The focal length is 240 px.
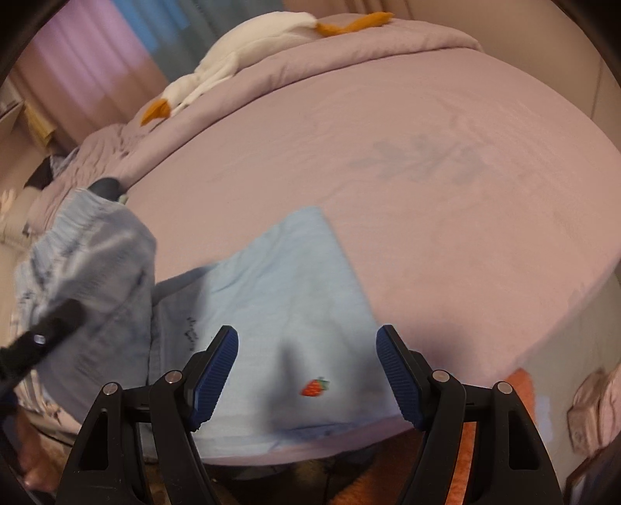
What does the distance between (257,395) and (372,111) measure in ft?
1.253

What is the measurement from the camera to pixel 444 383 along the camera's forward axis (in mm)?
66

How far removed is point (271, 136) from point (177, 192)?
20.0 cm

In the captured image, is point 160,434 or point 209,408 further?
point 209,408

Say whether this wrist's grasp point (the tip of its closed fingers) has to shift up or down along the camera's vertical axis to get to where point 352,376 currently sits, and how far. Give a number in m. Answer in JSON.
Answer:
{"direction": "down", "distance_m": 0.040}

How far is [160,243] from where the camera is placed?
32.0 cm

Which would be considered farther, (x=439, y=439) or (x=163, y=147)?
(x=163, y=147)

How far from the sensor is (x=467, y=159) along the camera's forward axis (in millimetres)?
200

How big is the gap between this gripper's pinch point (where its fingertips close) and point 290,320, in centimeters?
6.5

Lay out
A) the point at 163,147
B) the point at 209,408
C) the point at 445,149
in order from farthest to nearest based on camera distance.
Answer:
1. the point at 163,147
2. the point at 445,149
3. the point at 209,408

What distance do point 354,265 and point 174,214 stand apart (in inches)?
12.23

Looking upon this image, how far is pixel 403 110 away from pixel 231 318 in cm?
35.0

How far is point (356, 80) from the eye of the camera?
37.8 centimetres

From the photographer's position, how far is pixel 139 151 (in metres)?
0.508

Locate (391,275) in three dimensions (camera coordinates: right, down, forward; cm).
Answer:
(6.4, 0.7, 17.9)

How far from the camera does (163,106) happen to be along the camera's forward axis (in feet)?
1.886

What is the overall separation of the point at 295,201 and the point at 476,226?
0.185m

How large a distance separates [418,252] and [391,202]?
0.058m

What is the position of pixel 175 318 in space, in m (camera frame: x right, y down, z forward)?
(-0.136, 0.052, 0.215)

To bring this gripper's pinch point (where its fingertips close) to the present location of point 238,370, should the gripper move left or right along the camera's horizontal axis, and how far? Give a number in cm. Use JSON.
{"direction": "left", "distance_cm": 6.0}

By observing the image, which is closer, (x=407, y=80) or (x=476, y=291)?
(x=476, y=291)

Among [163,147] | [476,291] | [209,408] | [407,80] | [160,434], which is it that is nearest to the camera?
[160,434]

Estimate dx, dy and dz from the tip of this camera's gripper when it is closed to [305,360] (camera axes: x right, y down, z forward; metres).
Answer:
(-0.003, 0.034, 0.042)

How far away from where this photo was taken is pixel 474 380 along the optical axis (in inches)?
4.84

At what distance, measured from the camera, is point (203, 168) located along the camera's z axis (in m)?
0.387

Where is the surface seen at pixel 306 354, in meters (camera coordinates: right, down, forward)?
(-0.001, 0.066, 0.174)

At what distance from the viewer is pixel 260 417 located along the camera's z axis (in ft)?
0.525
